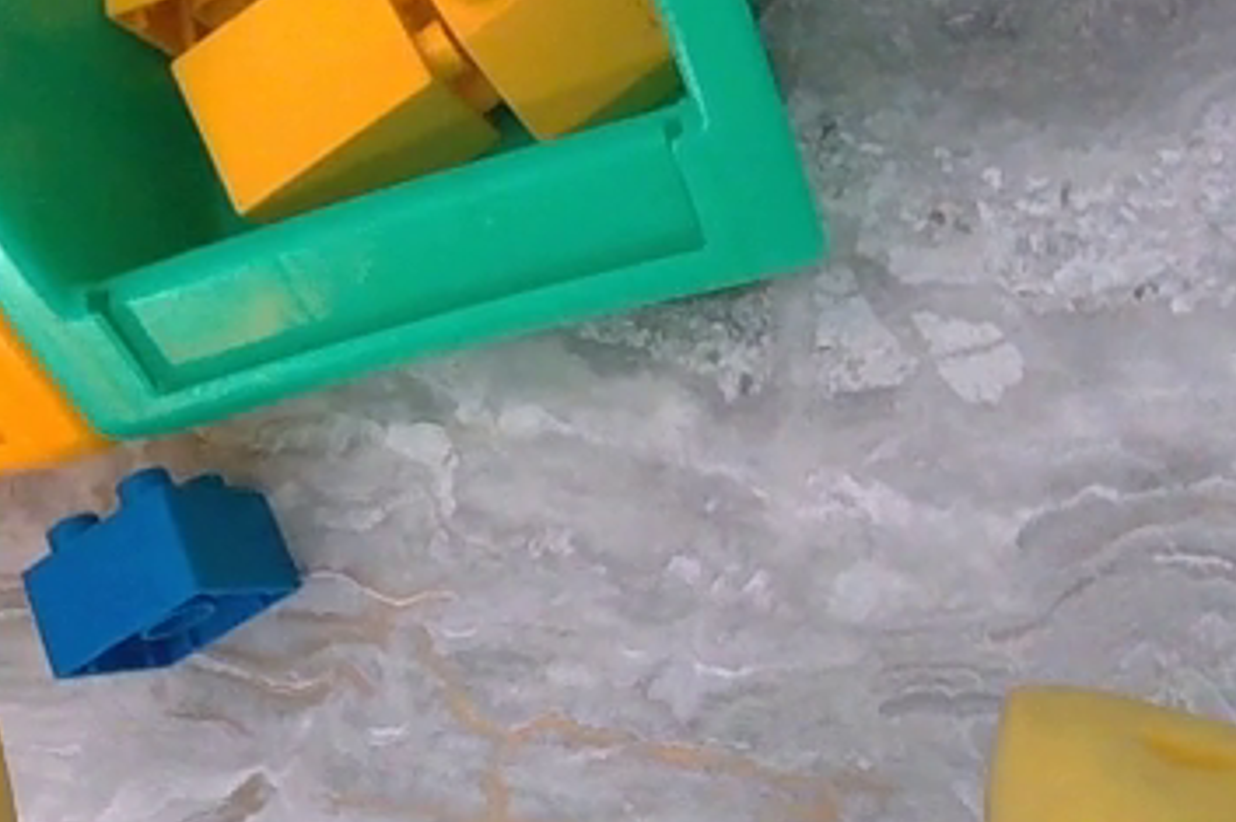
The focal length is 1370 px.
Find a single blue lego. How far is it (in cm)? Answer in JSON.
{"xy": [159, 571], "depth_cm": 21.6}
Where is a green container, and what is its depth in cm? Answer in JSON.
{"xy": [407, 281], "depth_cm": 19.9}
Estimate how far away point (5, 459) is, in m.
0.230
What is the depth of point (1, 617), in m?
0.265
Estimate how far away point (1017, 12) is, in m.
0.211
